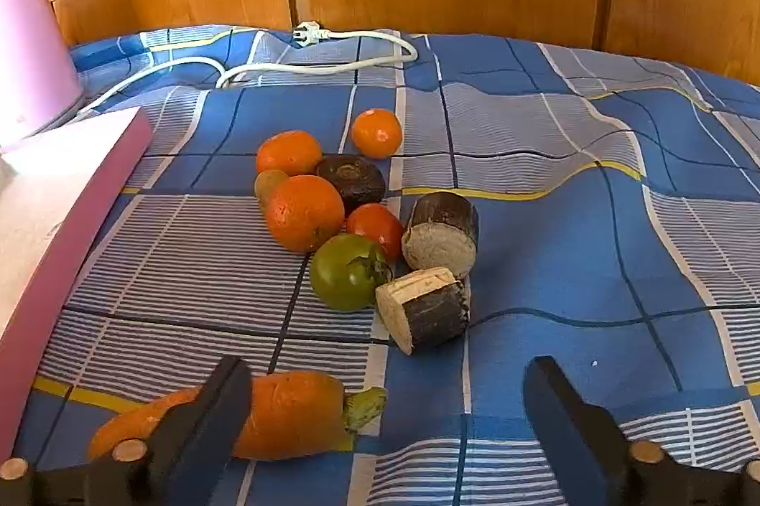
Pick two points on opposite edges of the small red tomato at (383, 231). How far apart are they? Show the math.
Actual size ≈ 2.8 cm
Endpoints: (354, 210), (400, 243)
Size in pixels = √((400 − 354)² + (243 − 210)²) = 57 px
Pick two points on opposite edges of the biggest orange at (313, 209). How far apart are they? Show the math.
Actual size ≈ 4.0 cm
Endpoints: (266, 224), (342, 201)
Size in pixels = √((342 − 266)² + (224 − 201)²) = 79 px
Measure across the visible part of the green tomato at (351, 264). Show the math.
Actual size ≈ 3.5 cm
Endpoints: (328, 307), (366, 238)
Size in pixels = √((366 − 328)² + (307 − 238)²) = 79 px
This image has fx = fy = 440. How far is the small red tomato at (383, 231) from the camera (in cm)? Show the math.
Depth = focal length × actual size ÷ size in pixels = 440 × 2.8 ÷ 57 = 21.6 cm
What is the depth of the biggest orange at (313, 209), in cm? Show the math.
Depth = focal length × actual size ÷ size in pixels = 440 × 4.0 ÷ 79 = 22.3 cm
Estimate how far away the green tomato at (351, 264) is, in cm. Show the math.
Depth = focal length × actual size ÷ size in pixels = 440 × 3.5 ÷ 79 = 19.5 cm
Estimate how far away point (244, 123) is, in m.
0.342
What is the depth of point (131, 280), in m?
0.212
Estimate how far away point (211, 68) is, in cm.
46.4
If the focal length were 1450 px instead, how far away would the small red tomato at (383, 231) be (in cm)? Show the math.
Depth = focal length × actual size ÷ size in pixels = 1450 × 2.8 ÷ 57 = 71.2 cm
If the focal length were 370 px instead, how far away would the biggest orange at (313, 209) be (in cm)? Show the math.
Depth = focal length × actual size ÷ size in pixels = 370 × 4.0 ÷ 79 = 18.7 cm
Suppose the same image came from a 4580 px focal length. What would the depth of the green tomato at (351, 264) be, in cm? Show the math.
Depth = focal length × actual size ÷ size in pixels = 4580 × 3.5 ÷ 79 = 202.9 cm
